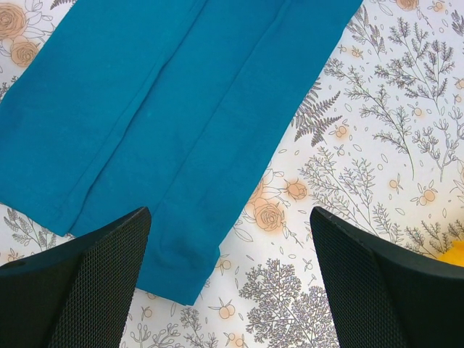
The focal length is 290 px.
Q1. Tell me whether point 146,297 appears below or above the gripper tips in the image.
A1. below

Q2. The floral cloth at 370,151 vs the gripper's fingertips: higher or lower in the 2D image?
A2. higher

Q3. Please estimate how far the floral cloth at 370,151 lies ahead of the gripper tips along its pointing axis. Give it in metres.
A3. 0.135

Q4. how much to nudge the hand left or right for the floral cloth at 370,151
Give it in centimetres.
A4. right by 14.8

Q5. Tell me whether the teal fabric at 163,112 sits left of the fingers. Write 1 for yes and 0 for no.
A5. 1

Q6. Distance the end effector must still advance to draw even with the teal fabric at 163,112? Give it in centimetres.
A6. 15.1

